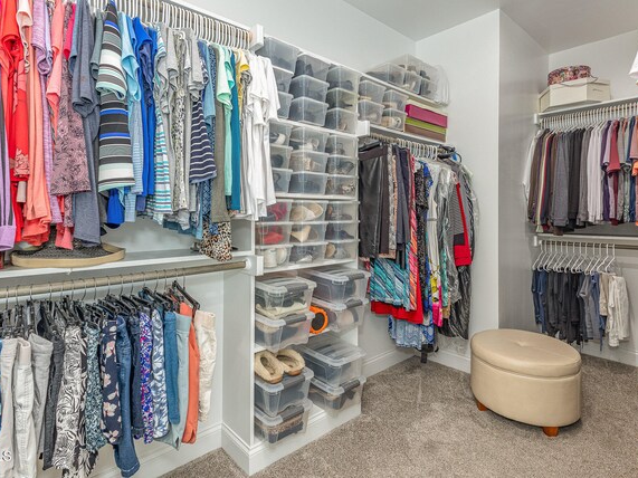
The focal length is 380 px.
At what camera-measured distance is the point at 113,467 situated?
5.34 feet

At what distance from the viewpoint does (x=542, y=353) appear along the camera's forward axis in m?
2.01

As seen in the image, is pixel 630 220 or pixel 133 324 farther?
pixel 630 220

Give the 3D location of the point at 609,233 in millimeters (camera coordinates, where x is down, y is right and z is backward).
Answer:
(-40, 2323, -2965)

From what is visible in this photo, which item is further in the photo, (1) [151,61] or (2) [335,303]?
(2) [335,303]

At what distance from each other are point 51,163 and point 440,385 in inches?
96.5

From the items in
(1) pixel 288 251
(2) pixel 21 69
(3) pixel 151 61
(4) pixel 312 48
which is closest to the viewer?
(2) pixel 21 69

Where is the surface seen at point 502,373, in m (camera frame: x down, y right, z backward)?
(0.72, 0.98, -2.00)

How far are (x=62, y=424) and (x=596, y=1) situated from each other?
3588mm

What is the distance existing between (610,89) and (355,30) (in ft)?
6.81

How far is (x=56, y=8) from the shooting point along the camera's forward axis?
3.84 feet

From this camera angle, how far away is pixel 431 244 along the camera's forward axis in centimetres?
238

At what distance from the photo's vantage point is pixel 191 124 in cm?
140

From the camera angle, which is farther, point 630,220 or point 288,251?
point 630,220

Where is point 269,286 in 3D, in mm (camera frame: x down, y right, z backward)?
(223, -230, -1799)

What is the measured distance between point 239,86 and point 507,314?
93.8 inches

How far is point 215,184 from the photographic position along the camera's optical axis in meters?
1.45

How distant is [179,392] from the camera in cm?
143

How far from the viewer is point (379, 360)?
2777 mm

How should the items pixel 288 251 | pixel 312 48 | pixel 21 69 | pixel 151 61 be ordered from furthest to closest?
1. pixel 312 48
2. pixel 288 251
3. pixel 151 61
4. pixel 21 69

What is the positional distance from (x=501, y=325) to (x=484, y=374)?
68 centimetres

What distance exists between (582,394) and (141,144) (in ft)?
9.30

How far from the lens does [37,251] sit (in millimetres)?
1242
